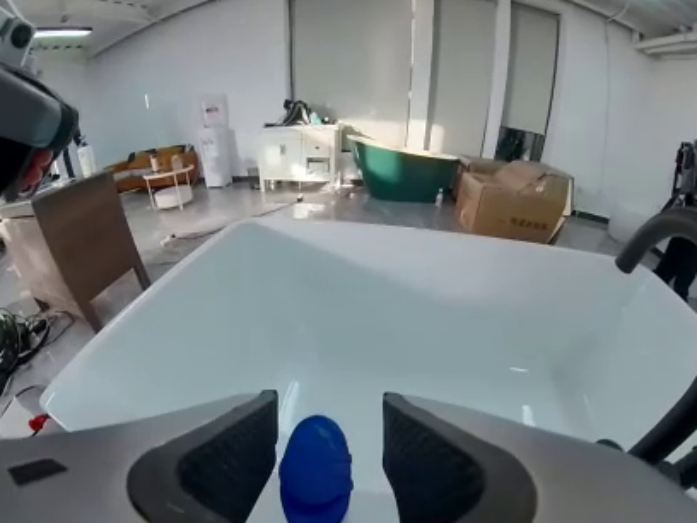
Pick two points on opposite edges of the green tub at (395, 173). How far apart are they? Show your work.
True span ≈ 55.1 cm
Edges: (393, 198), (403, 149)
Apparent span = sqrt((403 - 393)^2 + (198 - 149)^2) = 50 px
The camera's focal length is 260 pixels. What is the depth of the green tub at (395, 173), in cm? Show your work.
Distance = focal length * true span / apparent span = 260 * 55.1 / 50 = 286.5 cm
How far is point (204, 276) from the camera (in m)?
0.628
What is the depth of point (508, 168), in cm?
204.9
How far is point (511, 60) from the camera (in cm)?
223.0
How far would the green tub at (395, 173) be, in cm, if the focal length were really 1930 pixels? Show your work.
Distance = focal length * true span / apparent span = 1930 * 55.1 / 50 = 2126.9 cm
